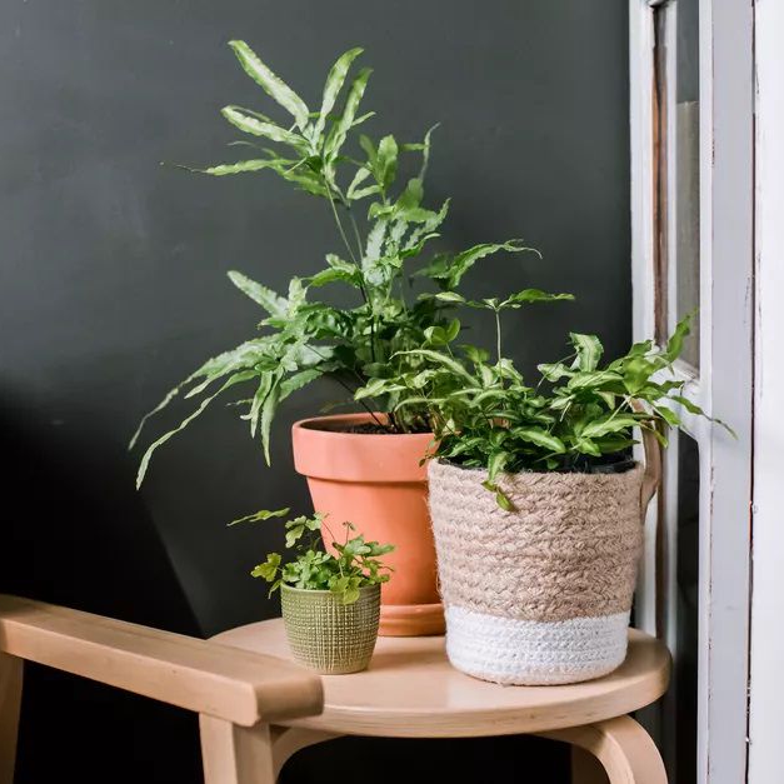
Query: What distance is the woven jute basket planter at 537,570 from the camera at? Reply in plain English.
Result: The depth of the woven jute basket planter at 537,570 is 1453 millimetres.
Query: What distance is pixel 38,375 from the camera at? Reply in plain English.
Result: The depth of pixel 38,375 is 1807 millimetres.
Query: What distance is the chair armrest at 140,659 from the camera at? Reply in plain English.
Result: The depth of the chair armrest at 140,659 is 1400 millimetres.
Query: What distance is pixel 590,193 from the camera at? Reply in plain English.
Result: The depth of pixel 590,193 is 1804 millimetres.
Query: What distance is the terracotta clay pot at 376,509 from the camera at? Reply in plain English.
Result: The depth of the terracotta clay pot at 376,509 is 1622 millimetres.
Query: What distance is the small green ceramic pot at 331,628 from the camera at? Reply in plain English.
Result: The depth of the small green ceramic pot at 331,628 is 1509 millimetres.
